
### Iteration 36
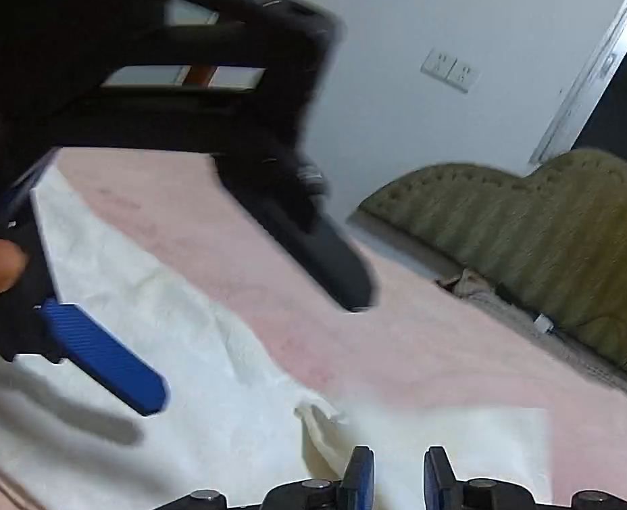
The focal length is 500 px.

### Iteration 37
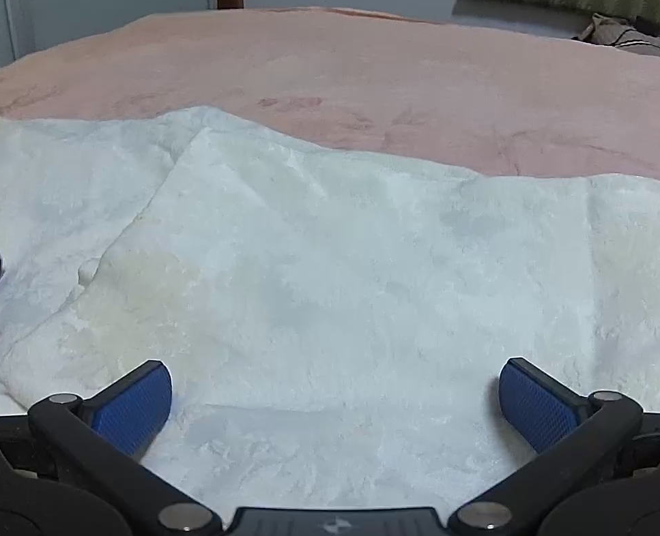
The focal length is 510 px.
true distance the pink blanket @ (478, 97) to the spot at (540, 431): 0.38 m
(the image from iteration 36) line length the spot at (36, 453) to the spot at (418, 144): 1.60 m
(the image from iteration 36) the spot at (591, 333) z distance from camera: 1.45 m
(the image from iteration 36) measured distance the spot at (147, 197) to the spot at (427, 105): 1.29 m
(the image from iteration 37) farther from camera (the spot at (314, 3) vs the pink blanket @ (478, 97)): the spot at (314, 3)
